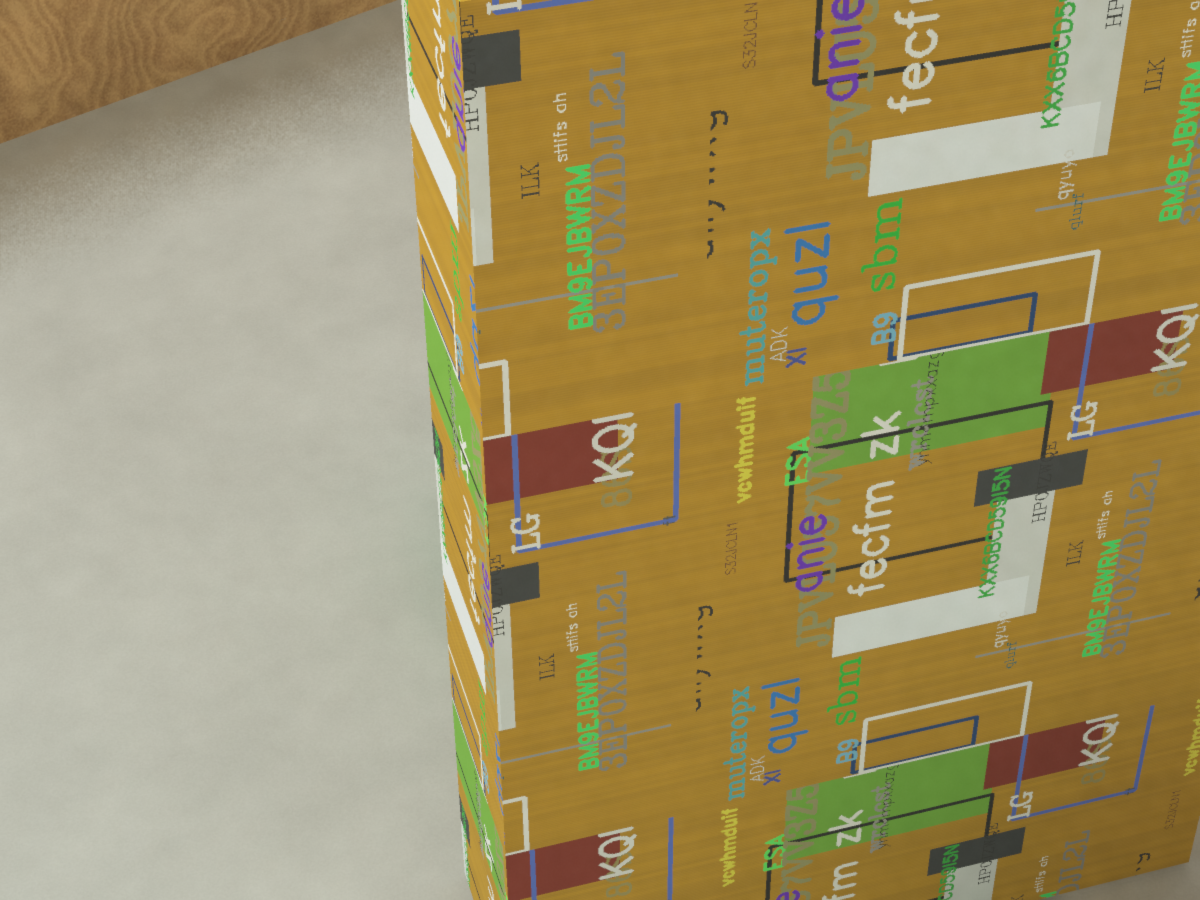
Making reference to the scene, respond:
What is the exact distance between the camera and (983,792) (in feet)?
1.99

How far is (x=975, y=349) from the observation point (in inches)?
19.93

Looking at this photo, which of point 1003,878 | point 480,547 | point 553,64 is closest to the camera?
point 553,64

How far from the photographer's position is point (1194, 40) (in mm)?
470

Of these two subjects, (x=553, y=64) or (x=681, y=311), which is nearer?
(x=553, y=64)

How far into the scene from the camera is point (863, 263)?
1.580 ft

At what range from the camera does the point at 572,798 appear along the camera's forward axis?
0.56 metres

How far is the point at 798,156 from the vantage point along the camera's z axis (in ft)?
1.51

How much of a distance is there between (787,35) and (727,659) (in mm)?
167

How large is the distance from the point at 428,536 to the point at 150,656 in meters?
0.10

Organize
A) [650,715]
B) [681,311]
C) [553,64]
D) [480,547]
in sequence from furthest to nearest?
[650,715] → [480,547] → [681,311] → [553,64]

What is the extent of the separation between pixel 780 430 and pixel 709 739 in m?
0.10

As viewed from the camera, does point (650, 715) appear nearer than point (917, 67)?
No

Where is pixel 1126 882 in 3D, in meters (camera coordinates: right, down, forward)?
(0.149, 0.123, 0.650)

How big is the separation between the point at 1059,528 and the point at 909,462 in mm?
52

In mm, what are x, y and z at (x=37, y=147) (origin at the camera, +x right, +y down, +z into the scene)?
(-234, -126, 955)

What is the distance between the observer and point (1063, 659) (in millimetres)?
582

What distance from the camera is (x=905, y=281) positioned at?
0.49 m

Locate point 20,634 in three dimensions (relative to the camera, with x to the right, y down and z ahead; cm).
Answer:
(-18.5, 5.9, 73.2)

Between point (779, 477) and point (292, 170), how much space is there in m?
0.47

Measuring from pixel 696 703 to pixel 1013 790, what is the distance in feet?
0.36

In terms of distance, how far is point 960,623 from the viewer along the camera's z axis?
0.56 m
